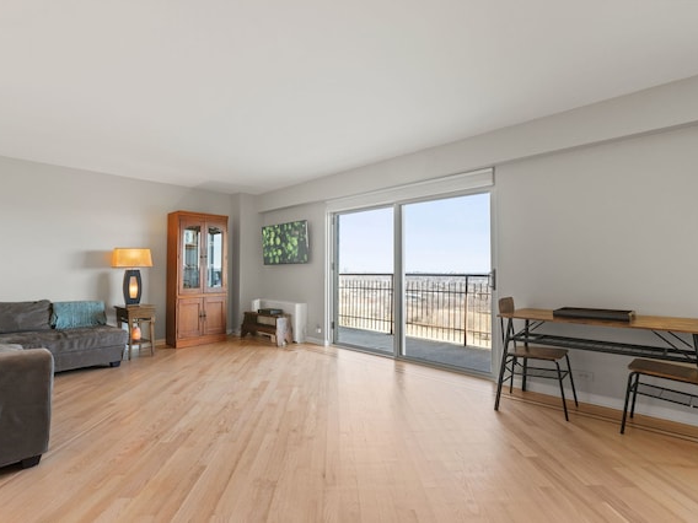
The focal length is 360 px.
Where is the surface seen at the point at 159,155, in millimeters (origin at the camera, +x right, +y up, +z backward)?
(-2185, 1221, -4099)

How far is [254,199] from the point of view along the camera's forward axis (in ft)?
20.5

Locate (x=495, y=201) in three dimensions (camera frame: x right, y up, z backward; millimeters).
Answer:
(1441, 588, -3638)

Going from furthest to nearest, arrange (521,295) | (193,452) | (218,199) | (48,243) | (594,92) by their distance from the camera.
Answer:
(218,199) > (48,243) > (521,295) > (594,92) > (193,452)

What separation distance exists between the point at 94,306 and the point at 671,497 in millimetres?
5455

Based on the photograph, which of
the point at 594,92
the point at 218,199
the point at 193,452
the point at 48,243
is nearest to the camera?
the point at 193,452

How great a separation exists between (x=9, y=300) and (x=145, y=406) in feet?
8.94

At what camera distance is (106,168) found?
15.3 feet

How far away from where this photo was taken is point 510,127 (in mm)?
3366

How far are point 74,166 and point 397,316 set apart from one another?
4512 mm

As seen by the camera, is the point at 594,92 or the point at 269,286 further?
the point at 269,286

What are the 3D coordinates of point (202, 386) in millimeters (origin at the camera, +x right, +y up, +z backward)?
(-1391, -1177, -3389)

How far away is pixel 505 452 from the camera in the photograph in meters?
2.24

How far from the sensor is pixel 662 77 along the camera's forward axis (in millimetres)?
2553

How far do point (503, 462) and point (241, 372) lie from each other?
8.73 ft

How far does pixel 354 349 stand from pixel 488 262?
216 cm

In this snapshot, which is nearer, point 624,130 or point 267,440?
point 267,440

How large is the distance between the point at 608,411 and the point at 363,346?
281 centimetres

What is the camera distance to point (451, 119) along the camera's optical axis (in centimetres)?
322

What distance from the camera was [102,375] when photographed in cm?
373

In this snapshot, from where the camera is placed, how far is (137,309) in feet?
14.8

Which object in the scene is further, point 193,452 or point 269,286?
point 269,286

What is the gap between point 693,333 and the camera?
2.23 metres
